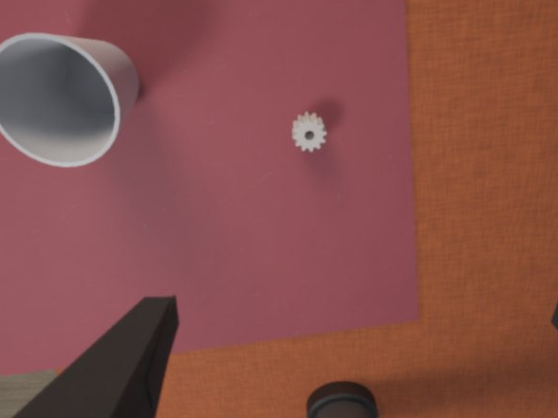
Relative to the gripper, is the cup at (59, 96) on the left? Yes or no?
yes
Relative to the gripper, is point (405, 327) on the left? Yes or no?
no
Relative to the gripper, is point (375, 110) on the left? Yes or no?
no
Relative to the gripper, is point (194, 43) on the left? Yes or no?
yes
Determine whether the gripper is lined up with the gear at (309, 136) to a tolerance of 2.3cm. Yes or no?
no
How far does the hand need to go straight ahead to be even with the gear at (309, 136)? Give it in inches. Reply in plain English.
Along the tool axis, the gear at (309, 136) sits beyond the tool tip by 11.4in.
